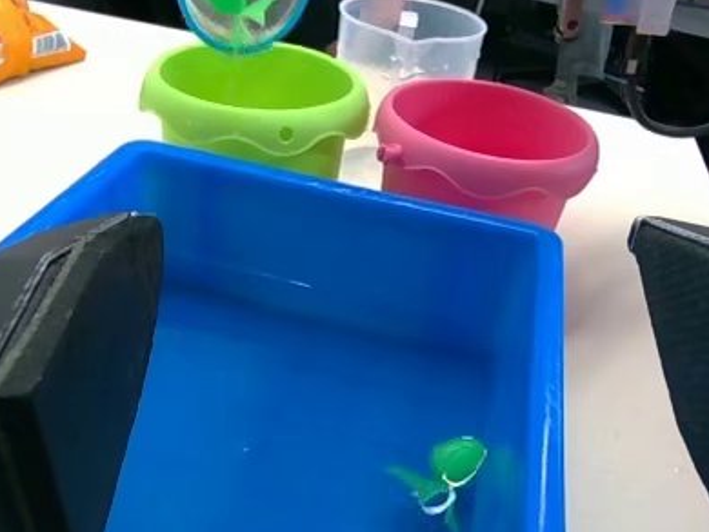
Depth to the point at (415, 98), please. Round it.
0.40 m
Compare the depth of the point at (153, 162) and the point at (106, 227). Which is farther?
the point at (153, 162)
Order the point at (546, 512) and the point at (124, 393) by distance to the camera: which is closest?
the point at (124, 393)
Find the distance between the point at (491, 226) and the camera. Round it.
0.29 m
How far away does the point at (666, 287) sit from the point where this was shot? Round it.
0.09 m
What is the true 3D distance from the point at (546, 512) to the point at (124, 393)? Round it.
0.13 m
